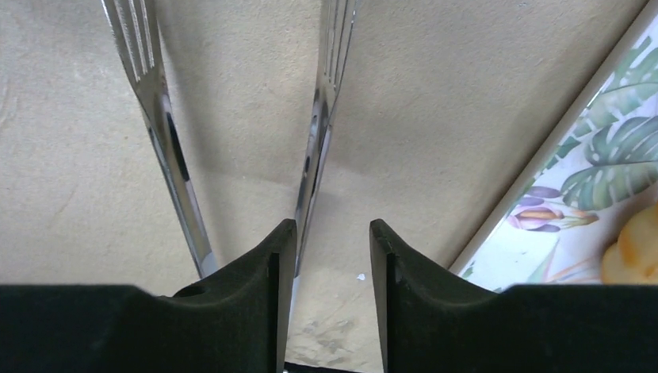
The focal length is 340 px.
In the real scene, the spot at pixel (454,92) and the spot at pixel (197,228) are separated by 138 mm, point to point.
In the real scene, the spot at pixel (189,43) and the spot at pixel (441,71) are separated by 103 mm, point to point.
In the real scene, the spot at pixel (377,59) and the spot at pixel (315,294) are separated by 142 mm, point to point.
From where the picture was taken, the spot at pixel (197,228) is about 171 mm away.
Between the spot at pixel (189,43) and the spot at pixel (544,95), the one more in the foreground is the spot at pixel (189,43).
From the camera's viewpoint, the closer of the spot at pixel (441,71) and the spot at pixel (315,294) is the spot at pixel (441,71).
The distance from the camera to the spot at pixel (377,59) is 141 mm.
